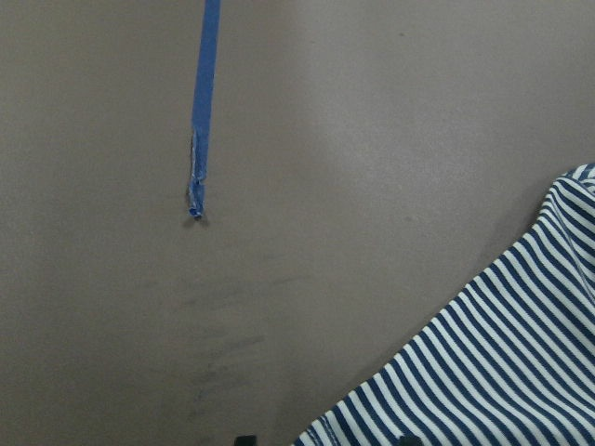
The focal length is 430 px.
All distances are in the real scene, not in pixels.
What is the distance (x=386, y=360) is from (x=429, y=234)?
67 millimetres

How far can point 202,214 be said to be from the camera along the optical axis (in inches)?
8.14

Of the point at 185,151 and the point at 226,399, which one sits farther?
the point at 185,151

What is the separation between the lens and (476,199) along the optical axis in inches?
8.86

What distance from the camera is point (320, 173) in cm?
22.4

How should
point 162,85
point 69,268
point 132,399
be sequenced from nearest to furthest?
point 132,399 < point 69,268 < point 162,85

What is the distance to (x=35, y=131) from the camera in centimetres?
22.1

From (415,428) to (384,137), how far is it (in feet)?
0.478

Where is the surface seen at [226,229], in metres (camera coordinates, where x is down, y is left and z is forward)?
(0.002, 0.034, 0.204)

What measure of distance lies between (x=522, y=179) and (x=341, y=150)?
10.0 centimetres

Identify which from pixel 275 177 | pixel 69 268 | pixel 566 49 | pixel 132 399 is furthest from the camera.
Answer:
pixel 566 49

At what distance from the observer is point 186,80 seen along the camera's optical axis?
0.806 ft

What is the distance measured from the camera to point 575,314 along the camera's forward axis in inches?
7.60

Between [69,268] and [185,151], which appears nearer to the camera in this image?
[69,268]

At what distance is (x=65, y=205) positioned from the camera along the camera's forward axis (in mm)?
203

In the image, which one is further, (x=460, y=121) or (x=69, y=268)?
(x=460, y=121)

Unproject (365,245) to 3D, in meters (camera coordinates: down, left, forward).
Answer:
(0.010, -0.032, 0.207)

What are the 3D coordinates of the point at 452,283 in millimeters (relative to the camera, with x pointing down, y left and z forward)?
(27, -72, 202)

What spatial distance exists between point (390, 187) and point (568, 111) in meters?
0.131

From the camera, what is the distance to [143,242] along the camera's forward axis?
19.8 centimetres

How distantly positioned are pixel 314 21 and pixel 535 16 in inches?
6.22

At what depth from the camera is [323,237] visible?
0.207 m

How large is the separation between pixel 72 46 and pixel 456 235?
0.784 ft
